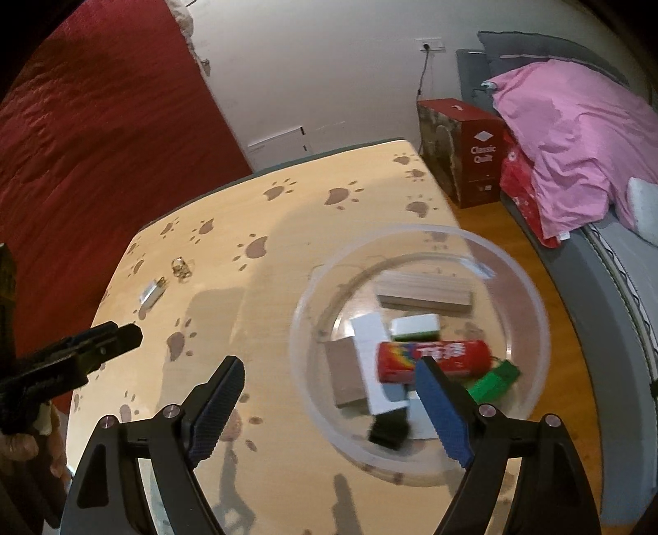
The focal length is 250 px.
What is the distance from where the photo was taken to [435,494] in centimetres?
12.3

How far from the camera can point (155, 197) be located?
752 millimetres

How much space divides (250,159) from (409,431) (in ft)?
6.073

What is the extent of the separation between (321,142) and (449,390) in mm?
1754

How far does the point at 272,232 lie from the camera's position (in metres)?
0.369

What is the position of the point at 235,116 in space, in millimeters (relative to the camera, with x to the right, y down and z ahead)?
(-618, -1021, 1404)

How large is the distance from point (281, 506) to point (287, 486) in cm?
2.3

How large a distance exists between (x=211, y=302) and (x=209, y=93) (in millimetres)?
1575

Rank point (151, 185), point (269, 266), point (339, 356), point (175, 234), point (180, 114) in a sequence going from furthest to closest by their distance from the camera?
point (180, 114), point (151, 185), point (175, 234), point (269, 266), point (339, 356)

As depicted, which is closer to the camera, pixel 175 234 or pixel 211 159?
pixel 175 234

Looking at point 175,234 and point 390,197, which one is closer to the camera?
point 390,197

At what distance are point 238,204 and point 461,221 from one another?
1.164m

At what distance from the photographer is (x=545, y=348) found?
0.455 feet

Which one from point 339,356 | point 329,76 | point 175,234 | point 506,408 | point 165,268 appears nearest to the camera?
point 506,408

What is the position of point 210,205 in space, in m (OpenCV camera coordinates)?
(-0.258, -0.139, 0.504)

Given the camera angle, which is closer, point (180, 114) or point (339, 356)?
point (339, 356)

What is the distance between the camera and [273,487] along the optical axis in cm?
15.6

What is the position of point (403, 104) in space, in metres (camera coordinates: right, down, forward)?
(0.465, -1.052, 1.339)

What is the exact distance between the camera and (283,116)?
1.441 meters

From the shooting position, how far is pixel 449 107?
1082 mm

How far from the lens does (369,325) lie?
0.716 feet

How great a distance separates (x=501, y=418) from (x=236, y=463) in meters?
0.233

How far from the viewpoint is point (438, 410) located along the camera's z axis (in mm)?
78
